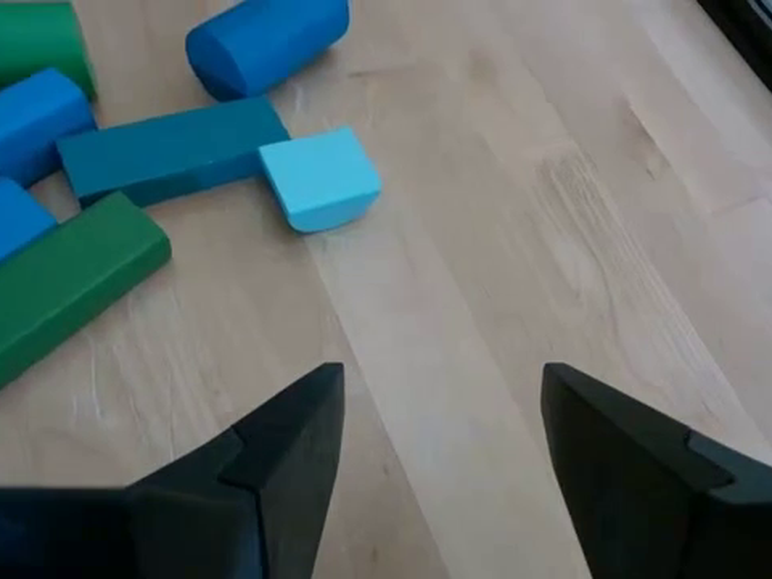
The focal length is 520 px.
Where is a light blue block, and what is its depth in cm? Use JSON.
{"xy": [320, 171], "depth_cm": 18.0}
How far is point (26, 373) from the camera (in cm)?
14.7
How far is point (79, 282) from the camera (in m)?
0.148
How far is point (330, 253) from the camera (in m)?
0.188
